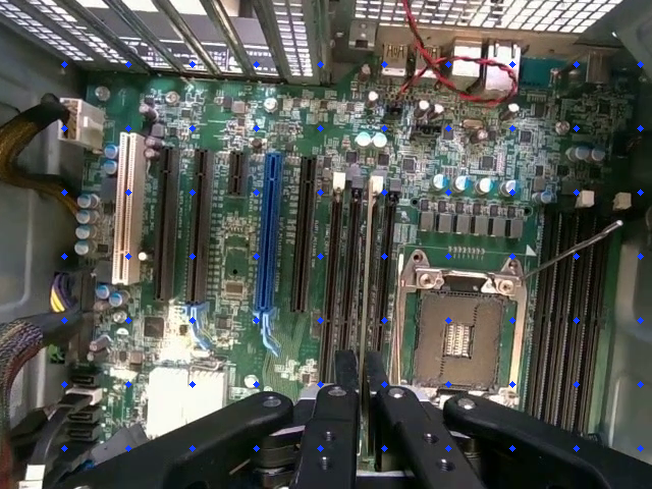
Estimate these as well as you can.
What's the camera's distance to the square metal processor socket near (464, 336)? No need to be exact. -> 24 centimeters
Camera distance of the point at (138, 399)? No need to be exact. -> 24 centimeters
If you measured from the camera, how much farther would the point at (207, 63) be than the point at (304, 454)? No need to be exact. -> 13 centimeters
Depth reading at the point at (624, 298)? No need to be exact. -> 23 centimeters
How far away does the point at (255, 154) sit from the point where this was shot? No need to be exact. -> 23 centimeters
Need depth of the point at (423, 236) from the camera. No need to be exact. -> 24 centimeters
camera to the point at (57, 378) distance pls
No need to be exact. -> 23 centimeters
